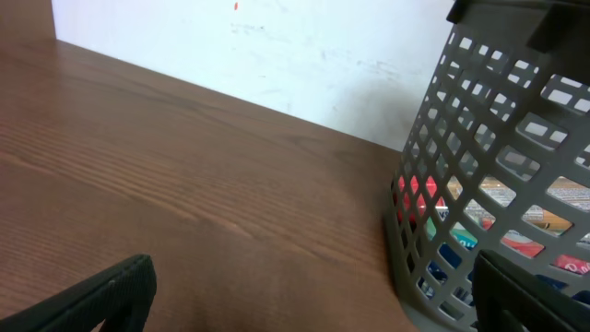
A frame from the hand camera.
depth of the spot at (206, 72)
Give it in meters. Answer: 0.59
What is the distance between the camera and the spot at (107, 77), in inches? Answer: 21
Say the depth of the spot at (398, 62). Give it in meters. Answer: 0.55
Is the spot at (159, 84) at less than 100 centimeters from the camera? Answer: yep
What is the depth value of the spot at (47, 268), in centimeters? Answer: 23
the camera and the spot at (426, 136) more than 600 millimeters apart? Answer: nope
